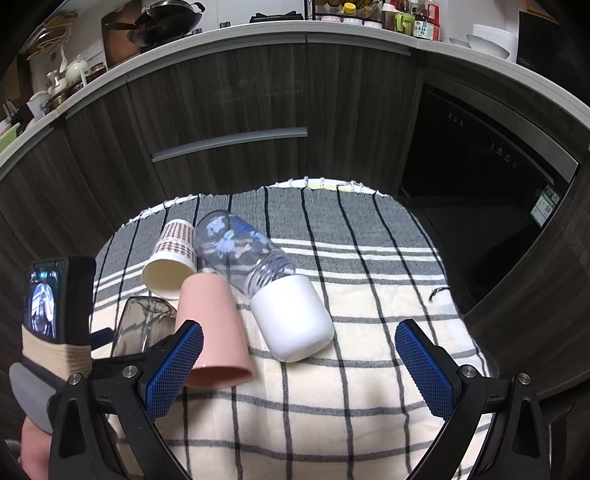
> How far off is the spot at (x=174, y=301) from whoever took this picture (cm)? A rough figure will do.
Roughly 27 centimeters from the viewpoint.
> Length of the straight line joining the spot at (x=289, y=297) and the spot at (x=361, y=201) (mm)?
Approximately 249 millimeters.
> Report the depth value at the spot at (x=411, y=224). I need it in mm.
Estimated at 344 millimeters.
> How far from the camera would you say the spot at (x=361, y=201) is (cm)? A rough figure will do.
Depth: 38 centimeters.
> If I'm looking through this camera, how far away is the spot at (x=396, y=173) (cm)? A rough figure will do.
The camera is 90 centimeters from the spot at (x=396, y=173).
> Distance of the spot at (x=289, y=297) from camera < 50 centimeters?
Yes
